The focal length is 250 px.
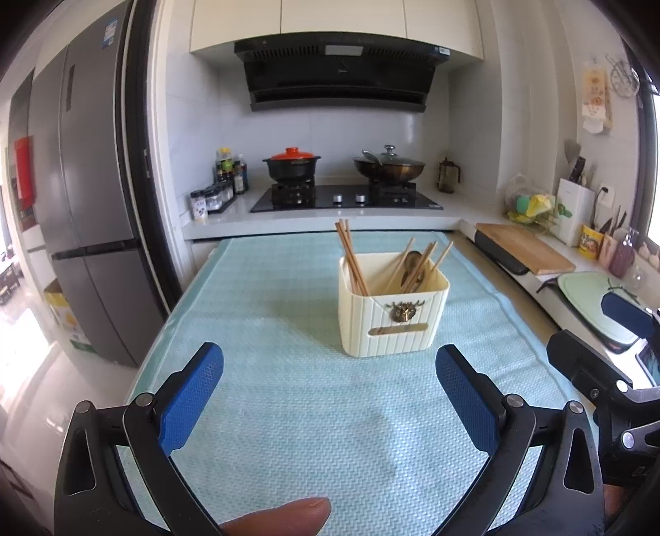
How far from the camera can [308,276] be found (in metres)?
0.620

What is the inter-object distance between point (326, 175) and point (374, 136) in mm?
336

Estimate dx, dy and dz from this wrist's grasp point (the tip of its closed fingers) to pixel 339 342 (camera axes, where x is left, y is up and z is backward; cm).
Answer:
(-2.1, -8.6, -30.0)

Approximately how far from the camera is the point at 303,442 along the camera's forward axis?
0.886 feet

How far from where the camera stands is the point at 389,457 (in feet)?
0.795

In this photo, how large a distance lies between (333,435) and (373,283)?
271mm

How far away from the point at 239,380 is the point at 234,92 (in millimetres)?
1345

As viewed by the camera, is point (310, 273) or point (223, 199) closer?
point (310, 273)

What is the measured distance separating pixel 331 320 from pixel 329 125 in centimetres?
108.8

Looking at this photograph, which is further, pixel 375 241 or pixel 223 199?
pixel 223 199

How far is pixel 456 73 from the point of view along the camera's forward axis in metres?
0.908

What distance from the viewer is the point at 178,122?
27.25 inches

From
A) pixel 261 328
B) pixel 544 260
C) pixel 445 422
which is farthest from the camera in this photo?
pixel 544 260

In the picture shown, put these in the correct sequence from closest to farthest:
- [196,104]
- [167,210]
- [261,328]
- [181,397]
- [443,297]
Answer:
[181,397] → [443,297] → [261,328] → [167,210] → [196,104]

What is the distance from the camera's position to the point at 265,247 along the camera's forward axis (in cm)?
75.7

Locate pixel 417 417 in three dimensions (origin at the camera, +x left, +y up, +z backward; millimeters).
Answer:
(-122, -198, -294)

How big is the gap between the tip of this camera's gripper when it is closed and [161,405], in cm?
8.8

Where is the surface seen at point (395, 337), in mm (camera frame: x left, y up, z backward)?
(-104, -100, -376)

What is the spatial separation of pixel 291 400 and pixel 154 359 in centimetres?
27.2

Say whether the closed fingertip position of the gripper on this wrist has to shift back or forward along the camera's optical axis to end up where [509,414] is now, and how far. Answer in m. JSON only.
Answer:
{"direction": "back", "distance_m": 0.074}

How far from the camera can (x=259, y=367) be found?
0.380 m

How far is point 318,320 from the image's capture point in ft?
1.573

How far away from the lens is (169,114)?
0.620 m

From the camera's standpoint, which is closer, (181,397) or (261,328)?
(181,397)

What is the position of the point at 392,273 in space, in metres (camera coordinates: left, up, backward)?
(-0.117, 0.000, -0.453)

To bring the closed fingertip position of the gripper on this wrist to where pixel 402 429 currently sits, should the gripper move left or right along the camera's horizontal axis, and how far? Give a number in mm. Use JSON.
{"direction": "right", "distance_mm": 98}

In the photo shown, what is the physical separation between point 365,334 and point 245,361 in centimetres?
20.1
